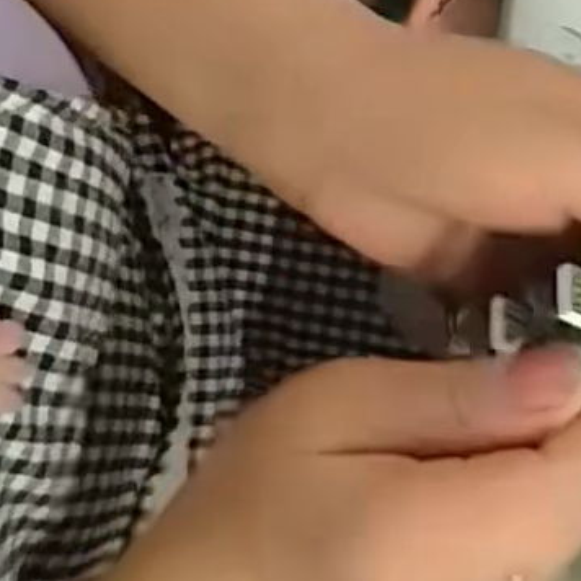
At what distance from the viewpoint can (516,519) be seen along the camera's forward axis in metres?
0.201

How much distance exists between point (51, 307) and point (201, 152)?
0.222 m

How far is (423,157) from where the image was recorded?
218 mm

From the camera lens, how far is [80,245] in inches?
10.62

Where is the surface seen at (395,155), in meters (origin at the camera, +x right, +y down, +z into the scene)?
(0.025, -0.032, 0.222)

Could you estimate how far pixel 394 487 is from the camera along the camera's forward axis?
21.0cm

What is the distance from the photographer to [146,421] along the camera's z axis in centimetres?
41.0

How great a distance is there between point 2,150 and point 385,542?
0.426 ft

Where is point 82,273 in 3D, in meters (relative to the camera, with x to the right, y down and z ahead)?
(-0.057, -0.006, 0.272)

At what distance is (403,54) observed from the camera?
220mm

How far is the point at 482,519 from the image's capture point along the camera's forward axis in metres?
0.201

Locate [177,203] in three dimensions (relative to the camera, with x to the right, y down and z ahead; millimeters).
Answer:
(-52, -41, 444)

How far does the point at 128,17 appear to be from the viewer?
0.274 m

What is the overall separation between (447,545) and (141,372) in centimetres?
22.0

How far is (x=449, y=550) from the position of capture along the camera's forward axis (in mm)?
202
